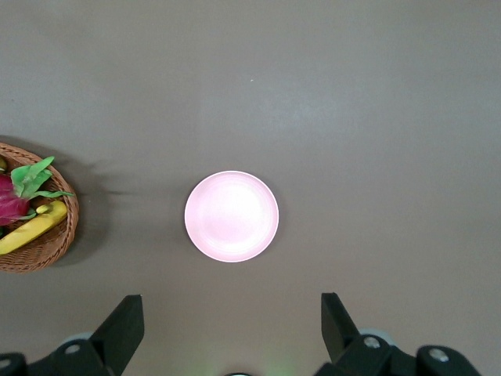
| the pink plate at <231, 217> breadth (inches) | 7.8 |
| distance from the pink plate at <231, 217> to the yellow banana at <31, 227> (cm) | 38.6 |
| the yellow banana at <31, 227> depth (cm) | 57.7 |
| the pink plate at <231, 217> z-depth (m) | 0.649 |
